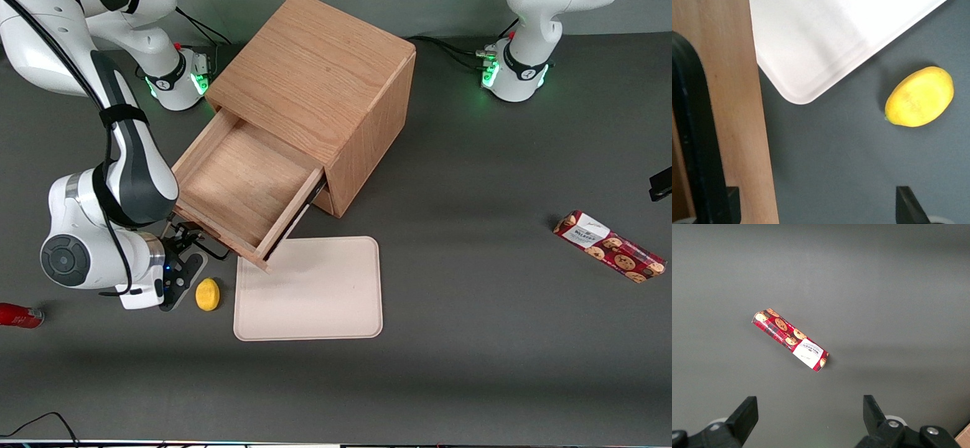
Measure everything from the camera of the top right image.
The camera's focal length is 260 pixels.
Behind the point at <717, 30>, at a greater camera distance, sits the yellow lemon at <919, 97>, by 135 mm.
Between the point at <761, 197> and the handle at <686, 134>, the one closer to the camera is the handle at <686, 134>.
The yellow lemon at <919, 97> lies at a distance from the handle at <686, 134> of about 247 mm.
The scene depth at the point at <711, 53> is 142 mm.
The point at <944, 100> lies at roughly 277 mm from the camera.
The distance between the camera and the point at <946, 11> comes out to 283 mm.
